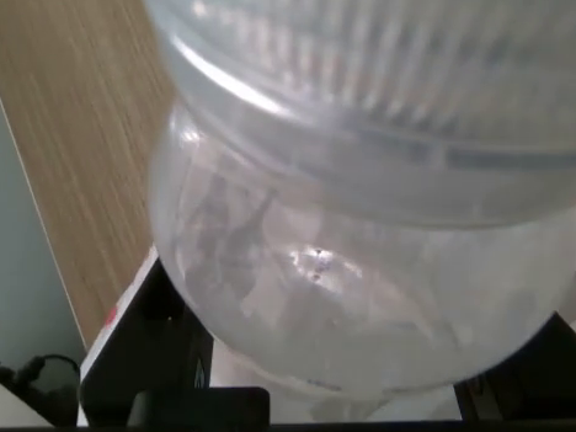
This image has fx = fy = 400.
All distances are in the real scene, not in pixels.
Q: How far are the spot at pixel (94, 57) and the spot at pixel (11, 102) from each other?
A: around 6.5 centimeters
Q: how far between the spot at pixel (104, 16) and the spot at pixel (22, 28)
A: around 5.8 centimeters
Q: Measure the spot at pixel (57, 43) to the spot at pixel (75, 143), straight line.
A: around 8.4 centimeters
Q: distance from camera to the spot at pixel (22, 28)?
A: around 28.9 centimeters
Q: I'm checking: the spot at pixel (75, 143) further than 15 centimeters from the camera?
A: yes
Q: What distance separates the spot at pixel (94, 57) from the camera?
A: around 28.7 centimeters
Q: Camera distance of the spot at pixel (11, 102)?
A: around 27.5 centimeters
